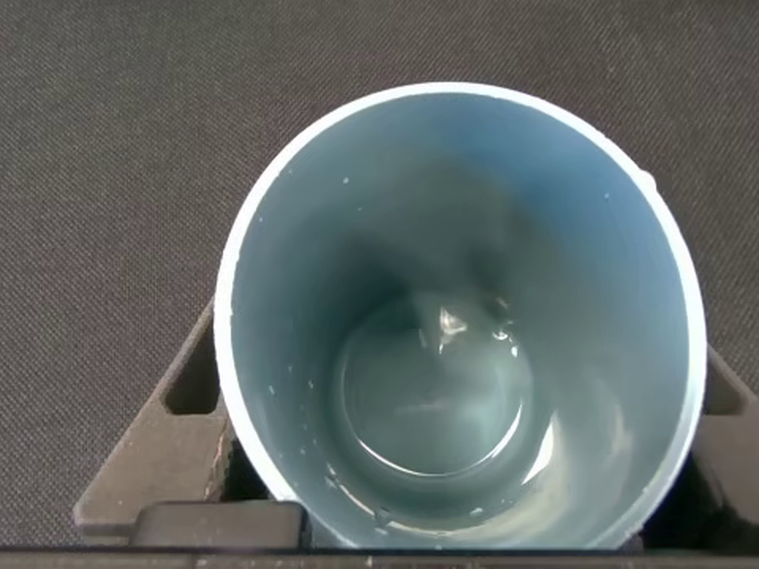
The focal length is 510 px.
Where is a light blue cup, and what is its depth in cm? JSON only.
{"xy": [462, 337], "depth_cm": 14.2}
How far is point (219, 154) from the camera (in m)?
0.198
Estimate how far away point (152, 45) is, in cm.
21.6
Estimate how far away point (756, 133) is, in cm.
17.9
